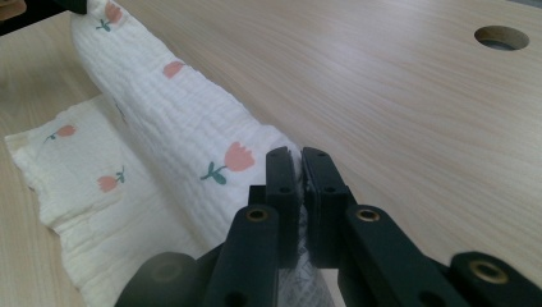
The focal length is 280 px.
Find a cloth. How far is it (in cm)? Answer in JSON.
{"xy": [142, 166], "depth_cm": 23.4}
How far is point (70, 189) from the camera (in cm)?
22.6
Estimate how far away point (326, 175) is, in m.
0.086
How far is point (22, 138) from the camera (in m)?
0.275
